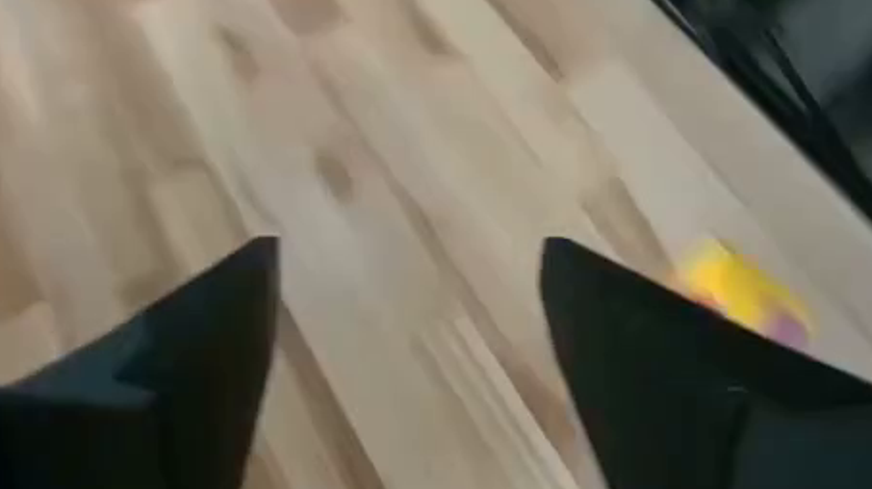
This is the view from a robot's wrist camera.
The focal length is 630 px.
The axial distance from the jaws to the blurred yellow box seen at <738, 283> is 11cm.
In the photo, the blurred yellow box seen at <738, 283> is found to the right of the gripper.
